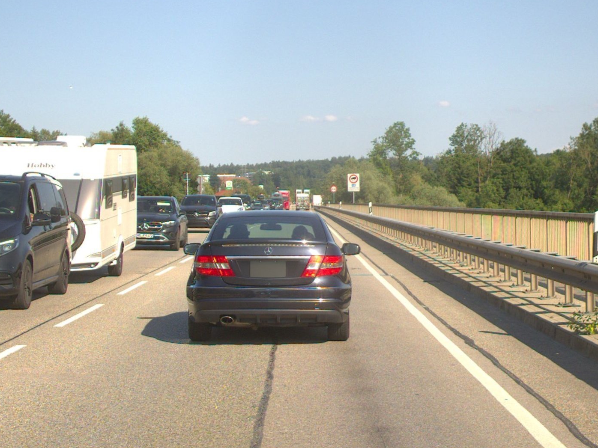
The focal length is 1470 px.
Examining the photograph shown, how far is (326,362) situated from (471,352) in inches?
62.4

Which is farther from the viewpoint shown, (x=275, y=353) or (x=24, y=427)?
(x=275, y=353)

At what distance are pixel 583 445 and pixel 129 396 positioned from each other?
3585mm

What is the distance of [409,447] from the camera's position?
28.4 ft

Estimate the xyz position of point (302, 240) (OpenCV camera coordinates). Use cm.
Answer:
(4, 16, 1419)

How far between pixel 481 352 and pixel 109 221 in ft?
43.8

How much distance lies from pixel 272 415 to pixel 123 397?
4.75 feet

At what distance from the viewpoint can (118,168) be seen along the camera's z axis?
2647 cm

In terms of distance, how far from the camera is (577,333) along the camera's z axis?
14.8 meters

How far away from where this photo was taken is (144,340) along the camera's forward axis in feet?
48.5

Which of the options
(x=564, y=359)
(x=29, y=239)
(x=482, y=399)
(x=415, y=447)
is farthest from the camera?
(x=29, y=239)

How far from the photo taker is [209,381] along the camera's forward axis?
1173 centimetres

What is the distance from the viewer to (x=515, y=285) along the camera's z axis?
21.2m

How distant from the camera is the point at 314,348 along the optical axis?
14.2 metres

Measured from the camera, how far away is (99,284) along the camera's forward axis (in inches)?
958

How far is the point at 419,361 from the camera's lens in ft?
42.3

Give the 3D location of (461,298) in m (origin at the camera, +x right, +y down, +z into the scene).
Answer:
(2.27, 1.04, 20.45)

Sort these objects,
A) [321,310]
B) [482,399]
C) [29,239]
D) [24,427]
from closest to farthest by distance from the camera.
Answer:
[24,427]
[482,399]
[321,310]
[29,239]

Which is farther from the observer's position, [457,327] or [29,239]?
[29,239]

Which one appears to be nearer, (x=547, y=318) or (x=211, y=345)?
(x=211, y=345)

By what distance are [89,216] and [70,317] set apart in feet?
27.3

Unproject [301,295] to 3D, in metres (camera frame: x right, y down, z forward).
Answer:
(0.02, 0.68, 14.08)

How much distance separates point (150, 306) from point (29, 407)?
29.7 feet
